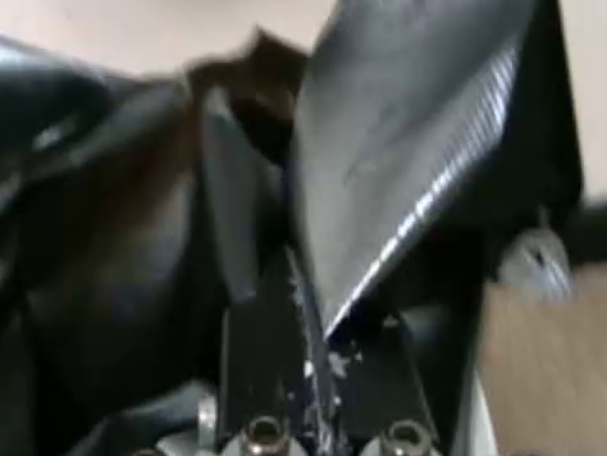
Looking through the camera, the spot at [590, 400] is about 53.2 centimetres away.
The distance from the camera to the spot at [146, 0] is 51.8 centimetres.
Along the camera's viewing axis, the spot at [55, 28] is 54.1 centimetres out.
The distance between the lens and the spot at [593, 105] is 52.5 centimetres.
